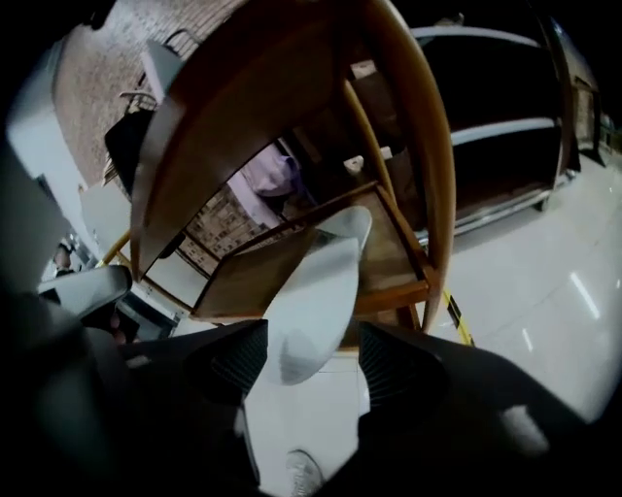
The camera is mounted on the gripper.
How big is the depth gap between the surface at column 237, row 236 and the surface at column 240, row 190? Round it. 64 cm
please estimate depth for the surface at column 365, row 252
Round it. 21 cm
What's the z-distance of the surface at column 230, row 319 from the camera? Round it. 28 cm
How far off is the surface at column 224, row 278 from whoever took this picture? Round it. 47 cm
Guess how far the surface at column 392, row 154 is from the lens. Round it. 31 cm
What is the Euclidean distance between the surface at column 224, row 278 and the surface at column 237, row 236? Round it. 78 cm
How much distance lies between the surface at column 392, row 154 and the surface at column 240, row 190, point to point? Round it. 52 cm
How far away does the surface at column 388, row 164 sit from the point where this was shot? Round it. 32 cm
